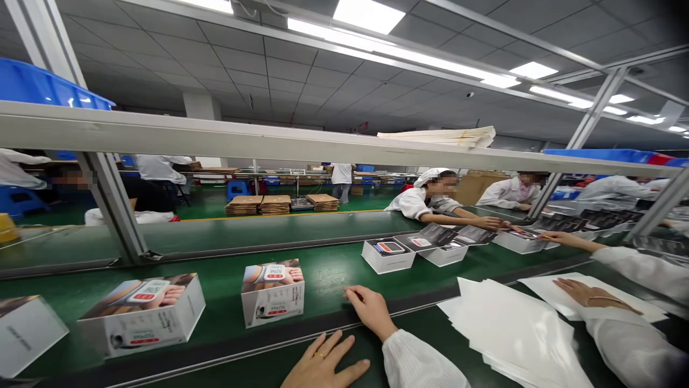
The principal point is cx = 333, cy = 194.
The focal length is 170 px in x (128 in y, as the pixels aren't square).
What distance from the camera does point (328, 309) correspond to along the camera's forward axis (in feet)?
1.441

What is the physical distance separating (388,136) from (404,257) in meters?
0.508

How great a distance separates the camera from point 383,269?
21.87 inches

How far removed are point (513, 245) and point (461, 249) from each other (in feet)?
1.290

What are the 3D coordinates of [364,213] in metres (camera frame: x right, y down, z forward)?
(0.209, 0.169, 1.152)

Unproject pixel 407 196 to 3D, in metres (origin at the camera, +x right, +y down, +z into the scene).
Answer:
(0.521, 0.018, 1.183)

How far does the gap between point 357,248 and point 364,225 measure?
49.6 centimetres

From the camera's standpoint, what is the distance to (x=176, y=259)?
548 millimetres

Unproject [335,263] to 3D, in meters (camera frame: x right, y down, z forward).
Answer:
(0.007, 0.328, 0.607)

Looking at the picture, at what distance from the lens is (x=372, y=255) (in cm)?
57.6

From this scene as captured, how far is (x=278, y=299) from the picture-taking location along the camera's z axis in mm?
354

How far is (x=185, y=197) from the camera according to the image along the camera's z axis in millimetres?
3532

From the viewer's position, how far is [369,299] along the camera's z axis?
1.241 ft

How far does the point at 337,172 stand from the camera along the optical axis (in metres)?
3.434

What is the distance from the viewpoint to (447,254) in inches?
23.58
